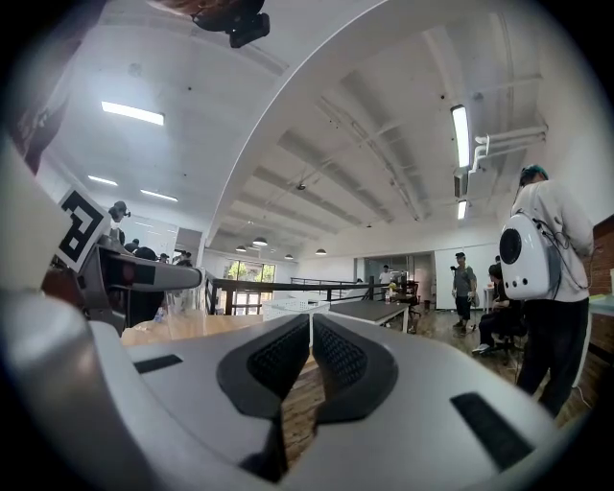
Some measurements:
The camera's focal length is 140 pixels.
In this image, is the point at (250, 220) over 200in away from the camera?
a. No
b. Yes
b. Yes
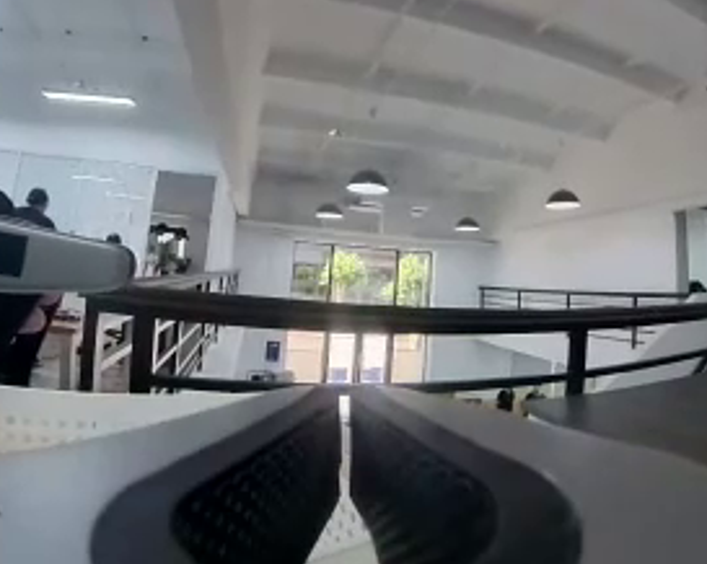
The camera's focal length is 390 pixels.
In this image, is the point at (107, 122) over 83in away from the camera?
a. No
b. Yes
b. Yes
